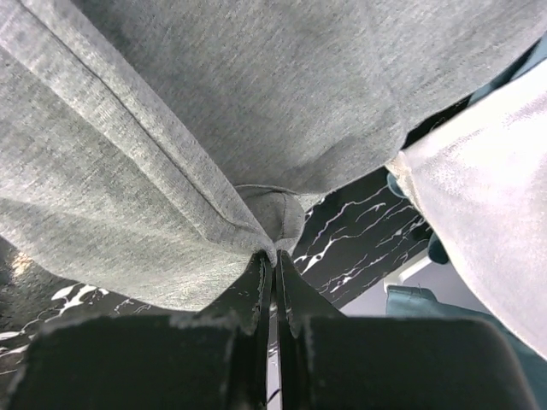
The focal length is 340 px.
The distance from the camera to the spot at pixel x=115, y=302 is 23.0 centimetres.
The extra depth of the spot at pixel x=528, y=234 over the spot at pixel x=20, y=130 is 7.3 centimetres.
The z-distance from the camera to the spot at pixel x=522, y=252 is 18.8 centimetres.
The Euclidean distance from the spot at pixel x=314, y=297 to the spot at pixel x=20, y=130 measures 11.8 centimetres.
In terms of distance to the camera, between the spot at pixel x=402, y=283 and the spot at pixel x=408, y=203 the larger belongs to the spot at pixel x=402, y=283.
